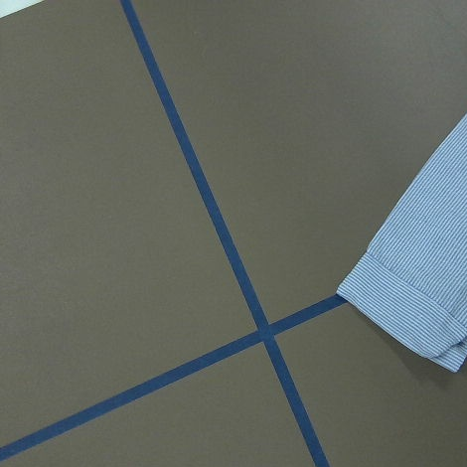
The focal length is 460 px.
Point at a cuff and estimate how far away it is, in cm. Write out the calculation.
Position in the image: (406, 313)
Opposite edges: (350, 273), (466, 356)
Apparent span = √((466 - 350)² + (356 - 273)²) = 143 px
Real span ≈ 11.4 cm
Distance from the camera = focal length · real span / apparent span = 460 · 11.4 / 143 = 36.7 cm
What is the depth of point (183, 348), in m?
0.39
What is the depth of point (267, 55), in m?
0.45
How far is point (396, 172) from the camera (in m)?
0.42
